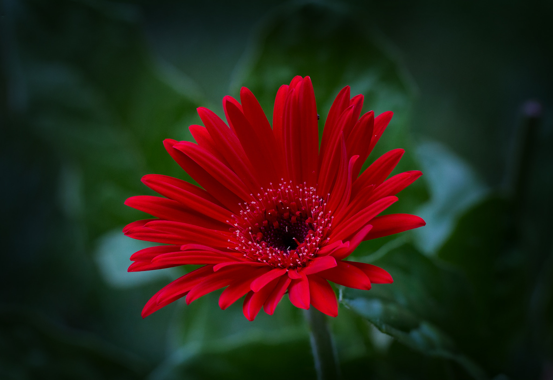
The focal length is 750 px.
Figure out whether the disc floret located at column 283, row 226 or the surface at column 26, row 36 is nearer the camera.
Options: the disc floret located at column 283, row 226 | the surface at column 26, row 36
the disc floret located at column 283, row 226
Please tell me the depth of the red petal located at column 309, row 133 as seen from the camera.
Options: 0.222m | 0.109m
0.222m
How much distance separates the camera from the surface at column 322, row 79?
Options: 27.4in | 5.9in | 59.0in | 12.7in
12.7in
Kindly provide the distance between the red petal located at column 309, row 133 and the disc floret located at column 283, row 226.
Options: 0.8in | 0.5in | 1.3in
1.3in
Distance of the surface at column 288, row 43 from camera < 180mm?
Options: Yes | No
No
